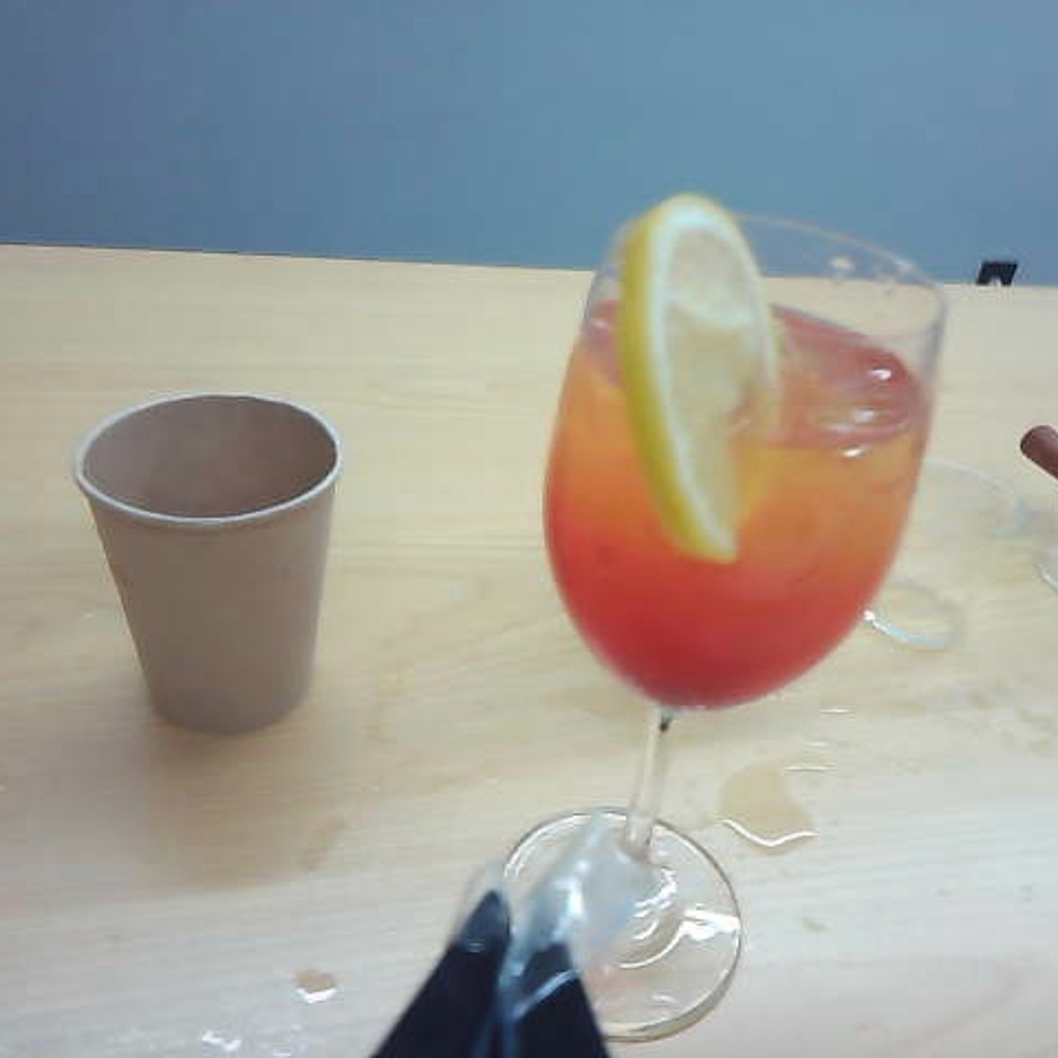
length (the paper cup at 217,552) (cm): 11
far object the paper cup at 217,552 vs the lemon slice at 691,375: paper cup
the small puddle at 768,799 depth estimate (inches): 14
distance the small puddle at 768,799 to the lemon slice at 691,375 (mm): 220
